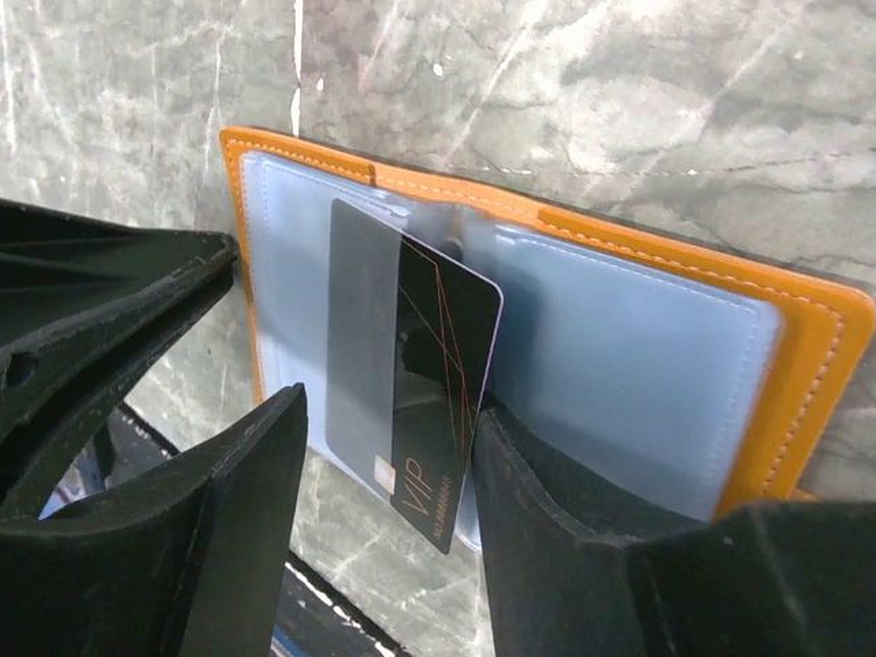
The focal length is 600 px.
From the viewpoint of this photo, the black card at 448,301 is 5.2 inches away.
The orange leather card holder at 827,308 sits 3.7 inches from the gripper's fingertips.
To reach the black card at 448,301, the hand has to go right.
